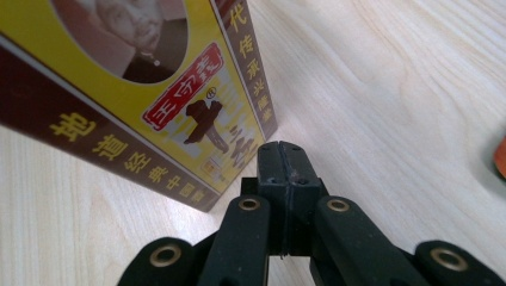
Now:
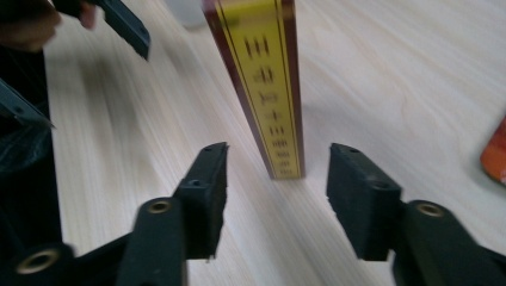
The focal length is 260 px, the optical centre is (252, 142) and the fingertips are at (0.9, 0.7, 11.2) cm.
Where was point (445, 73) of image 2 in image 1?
[459, 41]
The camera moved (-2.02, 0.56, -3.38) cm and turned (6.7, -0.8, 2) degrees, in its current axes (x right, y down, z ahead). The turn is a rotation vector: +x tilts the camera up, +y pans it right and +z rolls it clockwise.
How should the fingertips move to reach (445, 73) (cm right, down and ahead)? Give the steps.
Same point in image 1: (459, 41)
Lens distortion: small, but the parallax is too slight for a reliable depth
Depth by eye ≈ 17.9 cm
Right of the camera ≈ 13.4 cm
Down from the camera ≈ -4.9 cm
From the fingertips = (right, down, depth) - fingertips = (13.4, -4.9, 17.9) - (0.9, 0.7, 11.2) = (12.5, -5.6, 6.7) cm
Would closing now pinch that exact spot? no
